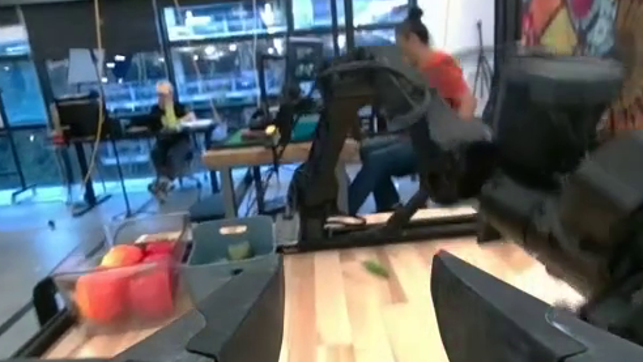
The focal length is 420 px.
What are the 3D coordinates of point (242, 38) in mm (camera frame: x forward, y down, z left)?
(4462, -1475, 822)

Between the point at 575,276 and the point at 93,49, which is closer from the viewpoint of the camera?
the point at 575,276

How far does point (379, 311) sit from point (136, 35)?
15.296 ft

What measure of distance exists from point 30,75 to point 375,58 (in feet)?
16.730

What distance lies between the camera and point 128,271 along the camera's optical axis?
0.567 metres

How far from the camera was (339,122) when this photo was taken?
24.35 inches

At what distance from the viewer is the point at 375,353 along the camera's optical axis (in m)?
0.486

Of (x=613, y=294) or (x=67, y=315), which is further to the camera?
(x=67, y=315)

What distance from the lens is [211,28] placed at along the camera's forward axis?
14.750 ft

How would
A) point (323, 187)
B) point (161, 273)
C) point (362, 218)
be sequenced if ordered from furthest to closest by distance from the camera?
1. point (362, 218)
2. point (323, 187)
3. point (161, 273)

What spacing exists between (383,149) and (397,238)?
4.956 ft

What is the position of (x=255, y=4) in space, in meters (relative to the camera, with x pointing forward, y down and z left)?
(4.526, -1.849, 0.695)

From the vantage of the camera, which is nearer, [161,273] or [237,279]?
[237,279]

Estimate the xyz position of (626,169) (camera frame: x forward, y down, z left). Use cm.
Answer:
(21.9, -0.6, -15.8)

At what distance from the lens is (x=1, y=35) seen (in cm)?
436.2

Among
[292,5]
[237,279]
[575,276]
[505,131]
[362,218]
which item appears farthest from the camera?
[292,5]

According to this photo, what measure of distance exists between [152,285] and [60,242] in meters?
3.566

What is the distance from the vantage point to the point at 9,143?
448.3 cm

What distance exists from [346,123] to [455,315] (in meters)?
0.546

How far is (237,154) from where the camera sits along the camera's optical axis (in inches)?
80.73

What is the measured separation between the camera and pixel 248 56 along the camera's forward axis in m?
4.482

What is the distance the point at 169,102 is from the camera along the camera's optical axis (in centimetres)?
408.2

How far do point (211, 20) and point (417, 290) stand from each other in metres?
4.480
